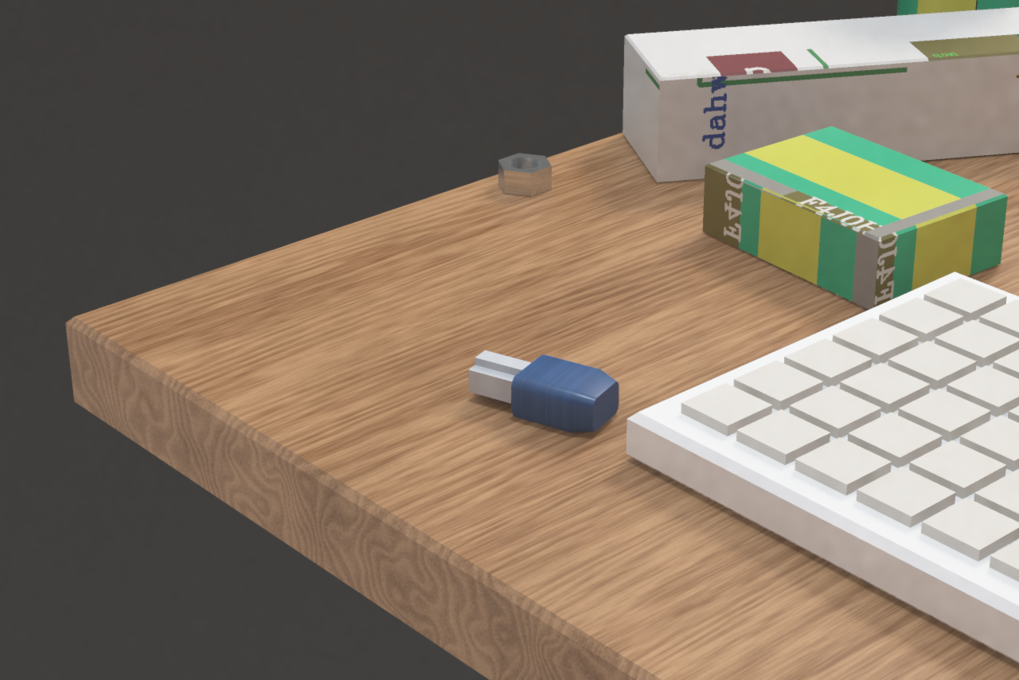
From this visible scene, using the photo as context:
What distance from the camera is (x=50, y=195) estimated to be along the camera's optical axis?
98.8 cm

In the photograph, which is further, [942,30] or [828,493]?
[942,30]

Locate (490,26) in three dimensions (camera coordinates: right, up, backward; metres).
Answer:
(-0.010, 0.171, -1.140)

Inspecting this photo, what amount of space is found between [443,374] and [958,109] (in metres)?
0.231

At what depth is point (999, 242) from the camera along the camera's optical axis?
63.0 cm

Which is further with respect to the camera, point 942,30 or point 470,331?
point 942,30

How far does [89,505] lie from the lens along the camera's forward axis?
1065 millimetres

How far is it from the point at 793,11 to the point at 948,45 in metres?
0.612

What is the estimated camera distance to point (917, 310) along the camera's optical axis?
569mm

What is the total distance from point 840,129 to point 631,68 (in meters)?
0.074

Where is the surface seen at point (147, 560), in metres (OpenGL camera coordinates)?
(-0.191, -0.117, -1.104)

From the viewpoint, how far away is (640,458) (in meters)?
0.526

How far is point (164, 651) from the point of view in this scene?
1.133 metres

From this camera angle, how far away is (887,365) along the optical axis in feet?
1.792

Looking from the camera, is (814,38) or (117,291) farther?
(117,291)

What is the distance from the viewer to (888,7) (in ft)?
4.500
